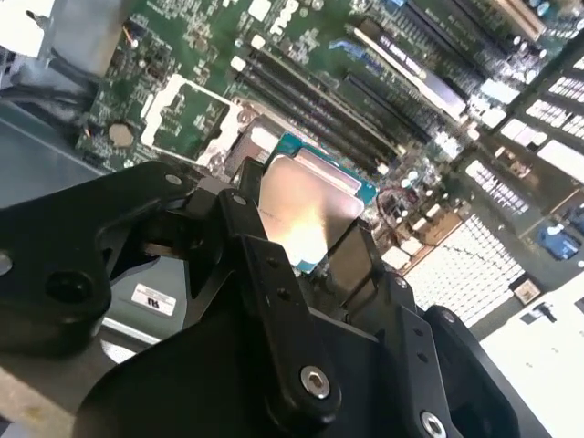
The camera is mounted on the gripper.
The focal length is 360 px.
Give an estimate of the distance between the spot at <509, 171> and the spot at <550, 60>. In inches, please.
approx 3.9 in

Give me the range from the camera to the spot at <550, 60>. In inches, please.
The spot at <550, 60> sits about 10.9 in away.

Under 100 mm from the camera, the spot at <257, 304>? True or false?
true

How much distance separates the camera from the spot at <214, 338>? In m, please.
0.071 m.

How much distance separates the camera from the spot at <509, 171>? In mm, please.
259 mm.

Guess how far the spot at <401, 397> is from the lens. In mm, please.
Around 70 mm.

